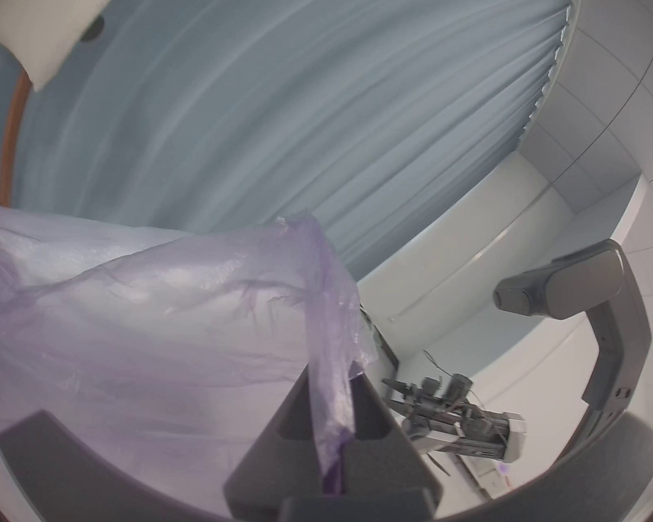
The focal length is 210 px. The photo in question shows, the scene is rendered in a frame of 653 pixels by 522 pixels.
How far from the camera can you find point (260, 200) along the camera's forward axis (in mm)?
676

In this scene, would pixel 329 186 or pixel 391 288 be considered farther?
pixel 391 288

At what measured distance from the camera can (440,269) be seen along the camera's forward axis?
1.941 m

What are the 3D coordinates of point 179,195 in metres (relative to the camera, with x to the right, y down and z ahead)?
(-0.418, -0.180, 0.504)

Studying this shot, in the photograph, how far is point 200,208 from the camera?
52.0cm

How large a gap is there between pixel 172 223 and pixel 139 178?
0.209 m

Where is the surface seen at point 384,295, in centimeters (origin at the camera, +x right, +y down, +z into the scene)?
(62.0, 37.2, 219.6)

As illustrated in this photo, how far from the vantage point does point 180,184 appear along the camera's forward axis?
489 millimetres

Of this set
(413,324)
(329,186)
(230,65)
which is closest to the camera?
(230,65)

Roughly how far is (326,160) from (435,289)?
1.821 meters

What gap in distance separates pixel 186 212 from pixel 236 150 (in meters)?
0.230

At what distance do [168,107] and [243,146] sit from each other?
21.3 centimetres

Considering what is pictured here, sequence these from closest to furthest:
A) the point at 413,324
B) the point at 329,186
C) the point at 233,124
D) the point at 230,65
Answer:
the point at 230,65, the point at 233,124, the point at 329,186, the point at 413,324

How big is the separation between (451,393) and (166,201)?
899 millimetres

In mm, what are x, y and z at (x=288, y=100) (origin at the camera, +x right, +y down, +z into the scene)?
(-94, -389, 420)

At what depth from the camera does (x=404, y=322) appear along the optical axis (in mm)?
2105

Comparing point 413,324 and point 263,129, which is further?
point 413,324

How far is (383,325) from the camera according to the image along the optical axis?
2.182 meters

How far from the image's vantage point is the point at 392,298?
2166mm

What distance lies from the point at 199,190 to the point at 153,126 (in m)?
0.231

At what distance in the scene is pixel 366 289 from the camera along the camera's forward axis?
7.397ft

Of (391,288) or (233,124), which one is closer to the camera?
(233,124)

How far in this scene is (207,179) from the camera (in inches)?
19.49
